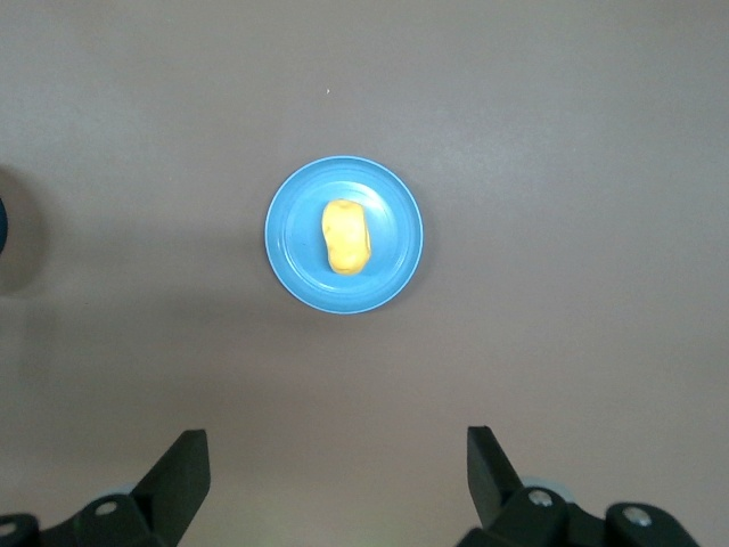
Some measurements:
Q: By how much should the gripper move forward to bring its tips level with the plate near (337, 177)? Give it in cm. Digits only.
A: 39.9
Q: do i go right to grab the plate near (337, 177)? Return a boolean.
A: false
Q: Estimate the vertical offset, in the gripper's own frame, from the end-effector axis to the plate near (337, 177). Give it in cm. Digits only. Count down as positive.
A: -13.6
